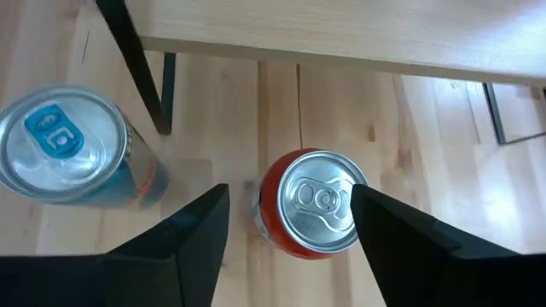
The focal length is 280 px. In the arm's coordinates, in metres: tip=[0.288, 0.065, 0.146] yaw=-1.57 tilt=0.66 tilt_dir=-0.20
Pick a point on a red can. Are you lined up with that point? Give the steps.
Red can: pixel (313, 213)
Spot straight below the gripper: (279, 205)
Gap right in the picture ≈ 0.018 m
Gap up in the picture ≈ -0.004 m
Picture right, in the arm's axes = (cos(yaw), sin(yaw)) = (cos(-1.57), sin(-1.57)) = (0.001, -1.000)
Picture up, in the arm's axes = (-sin(yaw), cos(yaw)) = (1.000, 0.001)
Move = gap right × picture right + gap up × picture up = 0.018 × (0.001, -1.000) + (-0.004) × (1.000, 0.001) = (-0.004, -0.018) m
Target = tip + move = (0.288, 0.065) + (-0.004, -0.018) = (0.284, 0.047) m
Length of the move = √((-0.004)² + (-0.018)²) = 0.018 m
Lined up (within 0.02 m)? 0.018 < 0.02, so yes
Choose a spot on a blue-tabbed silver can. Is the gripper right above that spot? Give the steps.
Blue-tabbed silver can: pixel (64, 149)
Spot straight below the gripper: (279, 205)
Gap right in the picture ≈ -0.099 m
Gap up in the picture ≈ 0.020 m
Picture right, in the arm's axes = (cos(yaw), sin(yaw)) = (cos(-1.57), sin(-1.57)) = (0.001, -1.000)
Picture up, in the arm's axes = (-sin(yaw), cos(yaw)) = (1.000, 0.001)
Move = gap right × picture right + gap up × picture up = -0.099 × (0.001, -1.000) + 0.020 × (1.000, 0.001) = (0.020, 0.099) m
Target = tip + move = (0.288, 0.065) + (0.020, 0.099) = (0.308, 0.164) m
Length of the move = √(0.020² + 0.099²) = 0.101 m
Lined up (within 0.02 m)? 0.101 ≥ 0.02, so no
